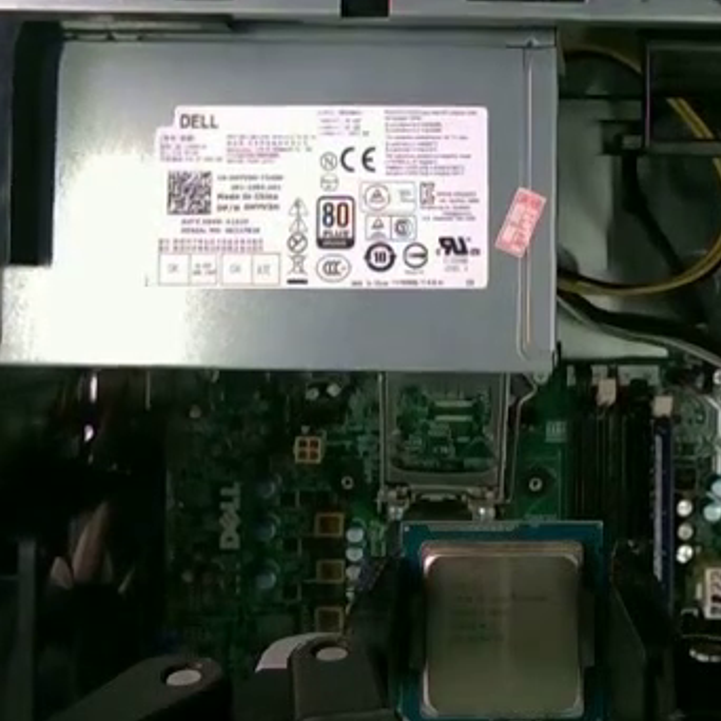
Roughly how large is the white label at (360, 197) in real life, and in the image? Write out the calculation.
Physical size: about 7.5 cm
Edges: (161, 197), (485, 197)
Apparent size = 485 - 161 = 324 px
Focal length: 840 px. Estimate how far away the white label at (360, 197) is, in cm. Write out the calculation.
Distance from the camera = focal length * physical size / apparent size = 840 * 7.5 / 324 = 19.4 cm
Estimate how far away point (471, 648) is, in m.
0.152
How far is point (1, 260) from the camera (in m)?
0.183
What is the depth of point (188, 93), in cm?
19.4
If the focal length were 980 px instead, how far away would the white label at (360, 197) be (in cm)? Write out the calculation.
Distance from the camera = focal length * physical size / apparent size = 980 * 7.5 / 324 = 22.7 cm
